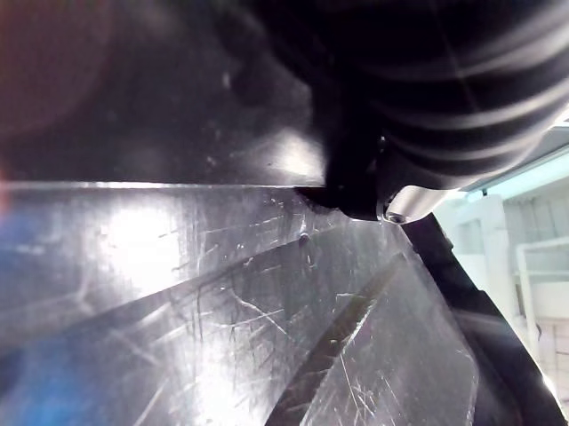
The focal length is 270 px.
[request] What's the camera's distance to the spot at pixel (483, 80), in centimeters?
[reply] Its depth is about 5.7 centimeters.
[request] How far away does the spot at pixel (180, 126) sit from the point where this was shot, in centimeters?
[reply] It's 6.5 centimeters away.
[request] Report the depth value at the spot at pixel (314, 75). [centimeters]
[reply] Somewhere near 8.3 centimeters.
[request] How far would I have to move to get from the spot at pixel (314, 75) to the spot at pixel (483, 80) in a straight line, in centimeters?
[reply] It's about 4.5 centimeters.
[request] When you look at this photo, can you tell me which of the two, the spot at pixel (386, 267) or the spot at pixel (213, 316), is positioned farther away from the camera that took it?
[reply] The spot at pixel (386, 267) is the farther one.
